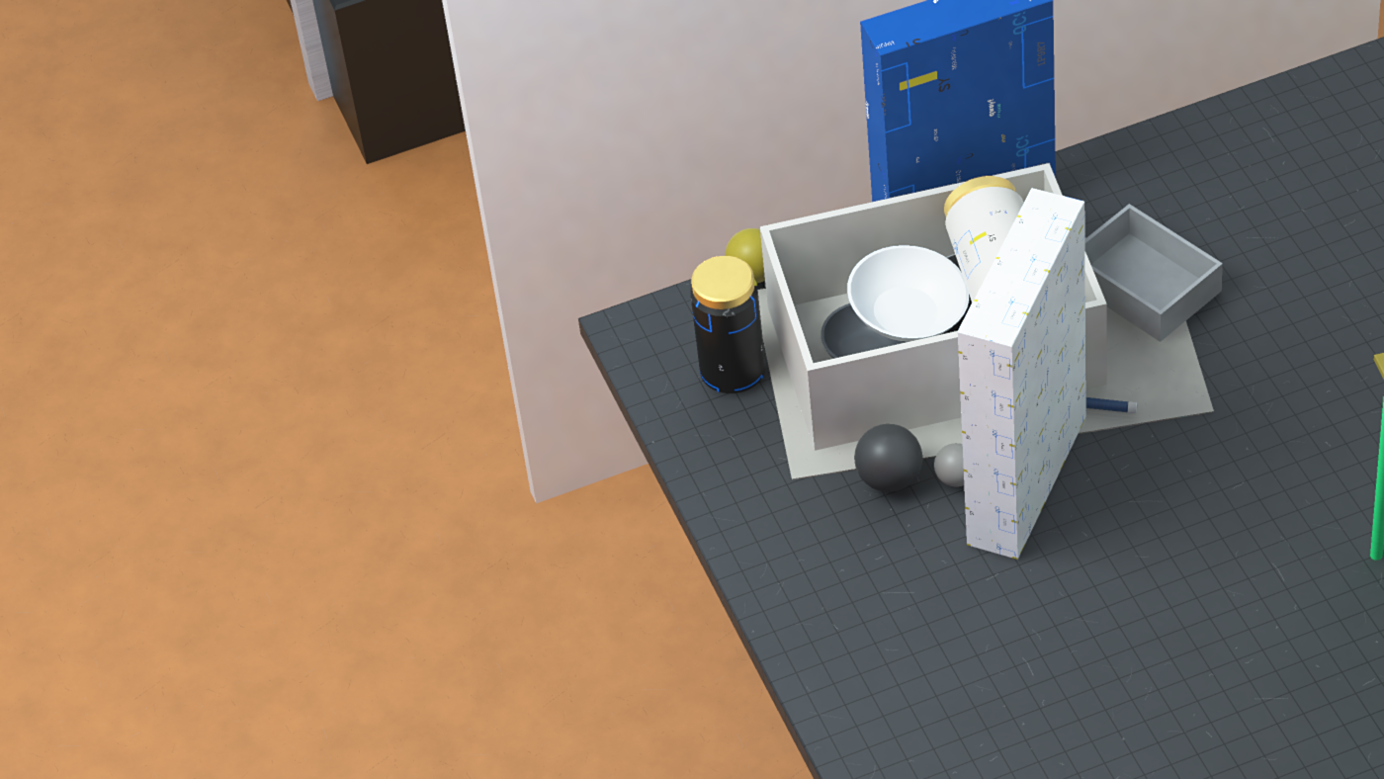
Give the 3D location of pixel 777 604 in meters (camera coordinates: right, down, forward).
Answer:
(0.082, 0.206, 3.614)

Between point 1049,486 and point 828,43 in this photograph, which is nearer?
point 1049,486

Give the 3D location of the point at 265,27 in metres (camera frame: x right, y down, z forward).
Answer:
(-0.582, -0.494, 5.146)

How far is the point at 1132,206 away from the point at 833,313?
13.01 inches

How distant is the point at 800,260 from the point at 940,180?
166 millimetres

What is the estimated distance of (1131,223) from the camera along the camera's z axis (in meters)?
3.874

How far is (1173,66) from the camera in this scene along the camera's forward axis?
4436mm

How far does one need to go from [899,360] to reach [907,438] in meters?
0.076

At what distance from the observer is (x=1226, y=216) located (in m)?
3.899

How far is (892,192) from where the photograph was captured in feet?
12.535

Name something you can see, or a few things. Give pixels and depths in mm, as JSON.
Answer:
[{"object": "ball", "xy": [950, 465], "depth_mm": 3661}, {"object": "jar", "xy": [728, 324], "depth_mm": 3710}]

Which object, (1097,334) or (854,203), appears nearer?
(1097,334)

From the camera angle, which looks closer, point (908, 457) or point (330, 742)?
point (908, 457)

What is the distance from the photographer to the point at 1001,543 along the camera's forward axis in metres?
3.614

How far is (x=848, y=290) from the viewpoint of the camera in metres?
3.731

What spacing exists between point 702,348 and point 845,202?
2.211ft

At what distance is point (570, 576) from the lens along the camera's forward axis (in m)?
4.471

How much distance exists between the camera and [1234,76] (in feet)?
14.730
